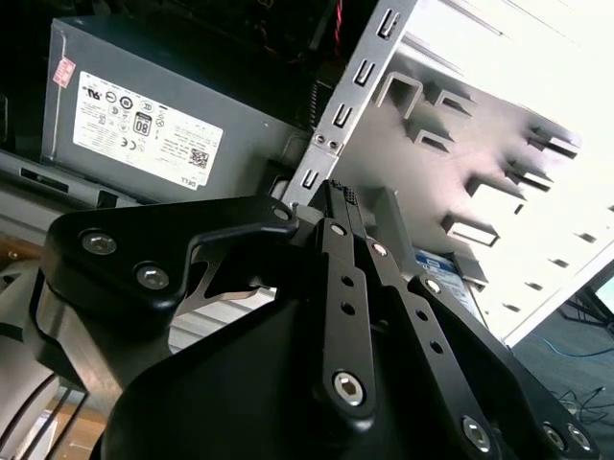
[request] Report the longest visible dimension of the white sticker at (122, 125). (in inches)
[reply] That's around 3.0 in.
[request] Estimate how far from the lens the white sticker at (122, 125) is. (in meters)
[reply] 0.206 m from the camera.
